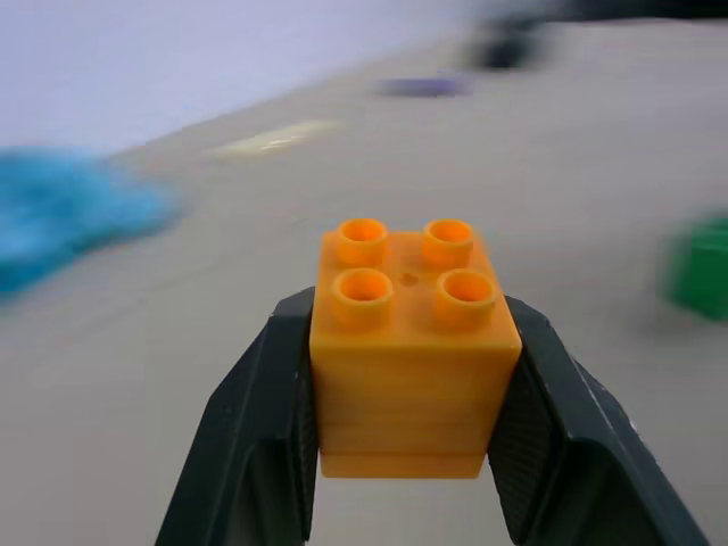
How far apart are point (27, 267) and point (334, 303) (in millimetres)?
389

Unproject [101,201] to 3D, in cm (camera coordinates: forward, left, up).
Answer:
(37.5, 22.0, 6.1)

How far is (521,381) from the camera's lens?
0.067m

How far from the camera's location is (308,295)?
0.083 meters

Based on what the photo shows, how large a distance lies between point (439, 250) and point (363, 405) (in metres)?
0.029

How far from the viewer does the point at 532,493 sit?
0.063 metres

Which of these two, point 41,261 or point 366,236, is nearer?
point 366,236

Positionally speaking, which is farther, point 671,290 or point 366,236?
point 671,290

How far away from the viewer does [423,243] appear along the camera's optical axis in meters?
0.082

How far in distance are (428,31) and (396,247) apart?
2.807ft

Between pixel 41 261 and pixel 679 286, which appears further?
pixel 41 261

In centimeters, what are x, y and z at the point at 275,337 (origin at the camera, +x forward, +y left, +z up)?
(7.0, 1.4, -1.0)

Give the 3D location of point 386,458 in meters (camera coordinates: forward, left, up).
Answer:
(0.083, -0.004, -0.034)

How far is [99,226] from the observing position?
0.363 metres

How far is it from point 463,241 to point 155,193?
0.374 metres

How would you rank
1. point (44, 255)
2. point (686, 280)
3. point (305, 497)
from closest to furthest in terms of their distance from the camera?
1. point (305, 497)
2. point (686, 280)
3. point (44, 255)

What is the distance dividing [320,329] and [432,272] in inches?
0.92

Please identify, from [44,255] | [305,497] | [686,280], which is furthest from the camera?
[44,255]

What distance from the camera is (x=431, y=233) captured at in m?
0.082

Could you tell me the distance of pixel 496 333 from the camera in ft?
0.223

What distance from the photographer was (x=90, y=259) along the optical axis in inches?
14.66

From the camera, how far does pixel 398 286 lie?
0.077m
